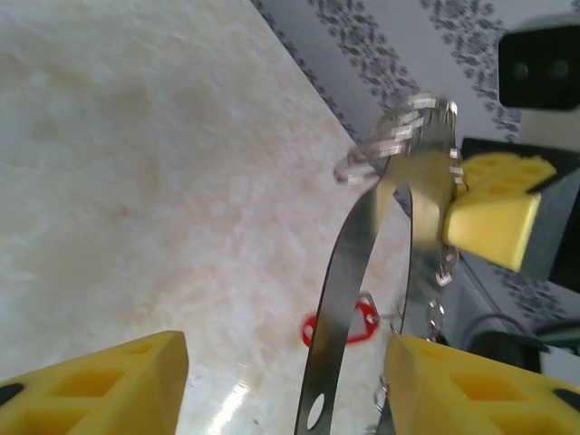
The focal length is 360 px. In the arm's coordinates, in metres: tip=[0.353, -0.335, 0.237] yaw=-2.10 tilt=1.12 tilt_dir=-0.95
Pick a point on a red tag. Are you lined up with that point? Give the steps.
Red tag: pixel (365, 310)
Going straight down, the gripper lands at: (287, 350)
Error right in the image ≈ 0.311 m
Error up in the image ≈ 0.109 m
Image right, in the arm's axes = (cos(yaw), sin(yaw)) = (cos(-2.10), sin(-2.10)) = (-0.505, -0.863)
Image up, in the arm's axes = (-sin(yaw), cos(yaw)) = (0.863, -0.505)
Move = error right × image right + error up × image up = 0.311 × (-0.505, -0.863) + 0.109 × (0.863, -0.505) = (-0.063, -0.323) m
Goal = tip + move = (0.353, -0.335) + (-0.063, -0.323) = (0.290, -0.658) m
Distance to move = √((-0.063)² + (-0.323)²) = 0.329 m
Lined up (within 0.02 m)? 0.329 ≥ 0.02, so no
